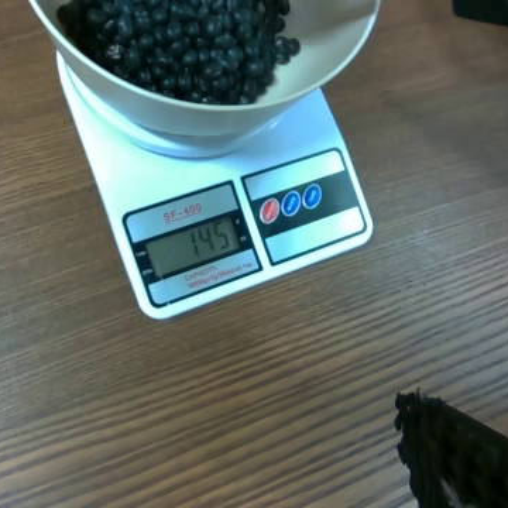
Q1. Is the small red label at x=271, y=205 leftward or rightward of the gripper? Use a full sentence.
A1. With the gripper as reference, the small red label at x=271, y=205 sits to the right.

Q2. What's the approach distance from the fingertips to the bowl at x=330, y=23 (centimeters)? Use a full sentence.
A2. Along where the gripper points, the separation between its tips and the bowl at x=330, y=23 is 20.2 cm.

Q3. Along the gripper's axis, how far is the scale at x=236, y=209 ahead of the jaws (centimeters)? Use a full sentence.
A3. Depth-wise, along the approach, the scale at x=236, y=209 lies in front of the fingers by 18.1 cm.

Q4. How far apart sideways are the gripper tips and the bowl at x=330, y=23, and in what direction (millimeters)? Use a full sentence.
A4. The side-to-side move that centers the gripper on the bowl at x=330, y=23 is 71 mm right.

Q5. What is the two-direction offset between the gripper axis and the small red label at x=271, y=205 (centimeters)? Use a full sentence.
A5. To center the small red label at x=271, y=205 on the tool axis, the gripper moves 4.3 cm right and 2.1 cm down.

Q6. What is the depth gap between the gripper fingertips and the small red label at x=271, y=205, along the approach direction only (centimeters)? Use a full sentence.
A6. The axial distance from the jaws to the small red label at x=271, y=205 is 18.6 cm.

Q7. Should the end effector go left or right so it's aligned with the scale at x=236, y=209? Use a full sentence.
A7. For alignment with the scale at x=236, y=209, the direction of travel is right.

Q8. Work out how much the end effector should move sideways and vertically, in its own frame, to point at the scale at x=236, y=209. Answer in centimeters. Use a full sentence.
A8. In gripper coordinates, pointing the fingers straight at the scale at x=236, y=209 calls for a shift of 2.2 cm right and 2.1 cm down.

